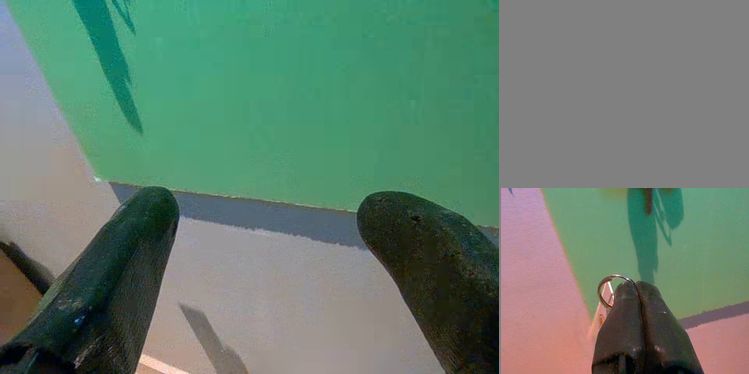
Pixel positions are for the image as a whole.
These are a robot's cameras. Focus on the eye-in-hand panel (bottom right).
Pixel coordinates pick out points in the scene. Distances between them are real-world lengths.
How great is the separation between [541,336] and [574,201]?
0.20 meters

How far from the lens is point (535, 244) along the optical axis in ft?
0.61

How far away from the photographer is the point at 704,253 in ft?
0.73

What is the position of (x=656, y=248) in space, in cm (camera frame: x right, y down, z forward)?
(3.6, -3.7, 20.7)

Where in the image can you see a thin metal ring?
(607, 291)

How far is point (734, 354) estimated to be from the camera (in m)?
0.41

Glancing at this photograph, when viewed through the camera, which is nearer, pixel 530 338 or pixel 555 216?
pixel 555 216

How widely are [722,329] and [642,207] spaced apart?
0.941 ft

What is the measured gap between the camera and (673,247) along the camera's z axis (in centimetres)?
21.0

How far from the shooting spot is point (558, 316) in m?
0.25

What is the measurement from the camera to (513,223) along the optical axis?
0.17 metres

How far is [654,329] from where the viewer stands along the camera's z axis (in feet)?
0.20

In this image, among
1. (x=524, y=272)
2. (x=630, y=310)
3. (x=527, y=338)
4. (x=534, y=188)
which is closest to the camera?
(x=630, y=310)

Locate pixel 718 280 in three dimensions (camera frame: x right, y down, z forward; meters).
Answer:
(0.130, -0.001, 0.251)

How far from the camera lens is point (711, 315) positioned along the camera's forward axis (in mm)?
308

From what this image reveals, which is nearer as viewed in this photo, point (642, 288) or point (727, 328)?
point (642, 288)

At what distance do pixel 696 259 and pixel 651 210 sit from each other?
0.287ft
